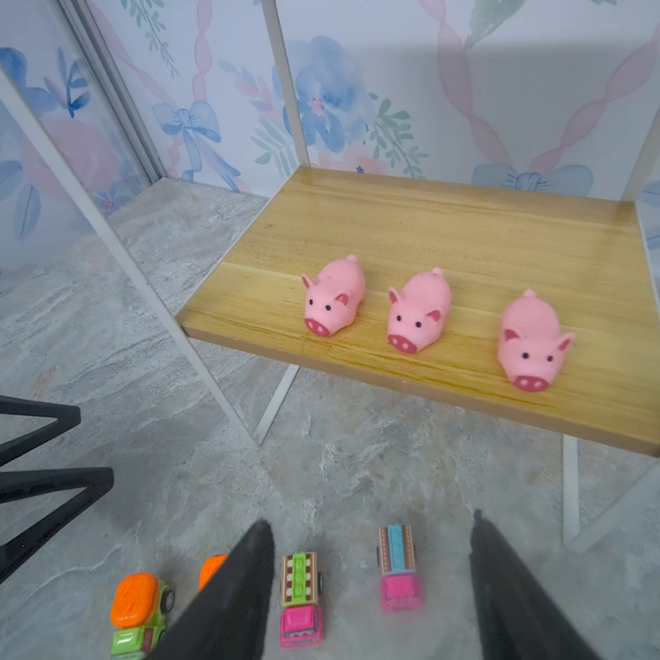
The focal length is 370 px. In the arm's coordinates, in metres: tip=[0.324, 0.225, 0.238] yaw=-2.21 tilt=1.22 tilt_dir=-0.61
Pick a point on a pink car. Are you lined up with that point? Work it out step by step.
Pink car: at (402, 587)
Where the gripper would land if it went straight down: (389, 639)
Gap right in the image ≈ 0.011 m
Gap up in the image ≈ 0.024 m
Image right, in the arm's axes = (cos(yaw), sin(yaw)) = (cos(-2.21), sin(-2.21)) = (-0.597, -0.803)
Image up, in the arm's axes = (-sin(yaw), cos(yaw)) = (0.803, -0.597)
Move = gap right × image right + gap up × image up = 0.011 × (-0.597, -0.803) + 0.024 × (0.803, -0.597) = (0.013, -0.023) m
Goal = tip + move = (0.324, 0.225) + (0.013, -0.023) = (0.337, 0.202) m
Distance to move = √(0.013² + (-0.023)²) = 0.026 m
Lined up (within 0.02 m)? 0.026 ≥ 0.02, so no
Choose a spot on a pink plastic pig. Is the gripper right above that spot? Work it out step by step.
Pink plastic pig: at (534, 345)
Where the gripper would land if it went straight down: (389, 639)
Gap right in the image ≈ 0.078 m
Gap up in the image ≈ 0.088 m
Image right, in the arm's axes = (cos(yaw), sin(yaw)) = (cos(-2.21), sin(-2.21)) = (-0.597, -0.803)
Image up, in the arm's axes = (-sin(yaw), cos(yaw)) = (0.803, -0.597)
Move = gap right × image right + gap up × image up = 0.078 × (-0.597, -0.803) + 0.088 × (0.803, -0.597) = (0.024, -0.115) m
Goal = tip + move = (0.324, 0.225) + (0.024, -0.115) = (0.348, 0.110) m
Distance to move = √(0.024² + (-0.115)²) = 0.117 m
Lined up (within 0.02 m)? 0.117 ≥ 0.02, so no
